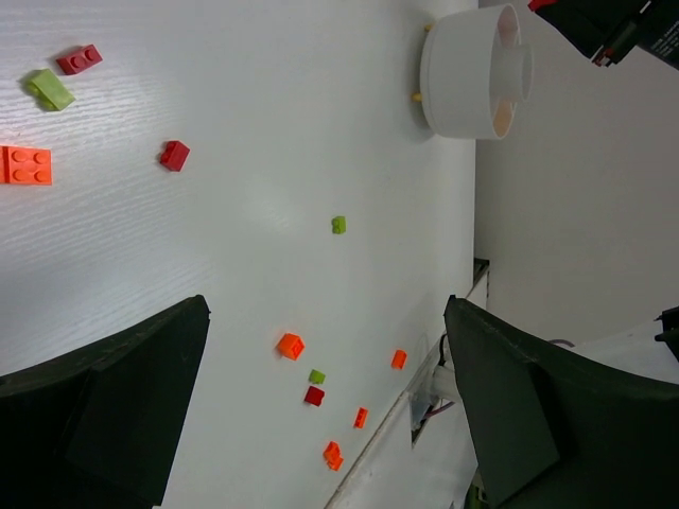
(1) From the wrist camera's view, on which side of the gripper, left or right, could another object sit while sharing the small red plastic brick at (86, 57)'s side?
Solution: Left
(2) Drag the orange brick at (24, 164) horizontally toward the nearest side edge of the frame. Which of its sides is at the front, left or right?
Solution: Left
